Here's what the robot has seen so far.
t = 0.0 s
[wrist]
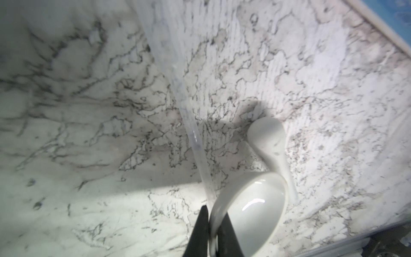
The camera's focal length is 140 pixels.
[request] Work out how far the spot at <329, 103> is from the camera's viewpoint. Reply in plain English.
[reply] 12.2 centimetres.
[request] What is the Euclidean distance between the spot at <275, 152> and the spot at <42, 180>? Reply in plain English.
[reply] Somewhere around 14.4 centimetres.
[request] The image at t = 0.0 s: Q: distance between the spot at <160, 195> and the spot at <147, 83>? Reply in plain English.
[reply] It's about 7.6 centimetres.
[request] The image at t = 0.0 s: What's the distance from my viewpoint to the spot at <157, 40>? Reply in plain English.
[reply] I'd say 7.6 centimetres.
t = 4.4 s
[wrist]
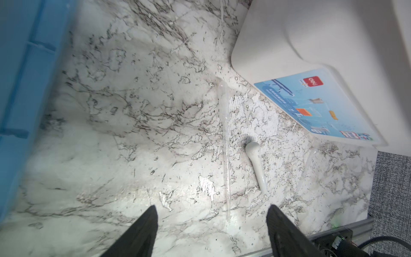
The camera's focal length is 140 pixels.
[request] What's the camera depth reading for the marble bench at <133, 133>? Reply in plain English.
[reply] Looks like 16.8 centimetres.
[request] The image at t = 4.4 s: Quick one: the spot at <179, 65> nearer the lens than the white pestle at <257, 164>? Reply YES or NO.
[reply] YES
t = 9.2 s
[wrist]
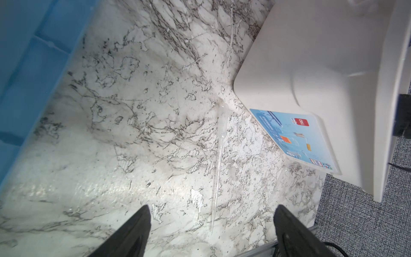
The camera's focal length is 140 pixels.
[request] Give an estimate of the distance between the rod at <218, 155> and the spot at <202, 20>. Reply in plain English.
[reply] ~18.3 centimetres
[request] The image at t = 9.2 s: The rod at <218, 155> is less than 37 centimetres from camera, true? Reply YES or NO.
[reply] YES
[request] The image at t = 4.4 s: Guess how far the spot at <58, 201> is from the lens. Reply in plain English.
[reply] I'd say 14.3 centimetres.
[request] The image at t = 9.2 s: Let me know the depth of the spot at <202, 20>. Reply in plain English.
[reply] Somewhere near 19.0 centimetres.
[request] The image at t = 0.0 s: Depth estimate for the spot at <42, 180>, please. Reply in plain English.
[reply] 8.5 centimetres from the camera.
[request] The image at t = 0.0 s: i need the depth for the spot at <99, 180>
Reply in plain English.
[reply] Its depth is about 9.4 centimetres.
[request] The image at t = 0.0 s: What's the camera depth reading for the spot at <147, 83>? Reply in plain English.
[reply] It's 8.2 centimetres away.
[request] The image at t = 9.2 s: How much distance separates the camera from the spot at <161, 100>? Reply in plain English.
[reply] Somewhere near 17.3 centimetres.
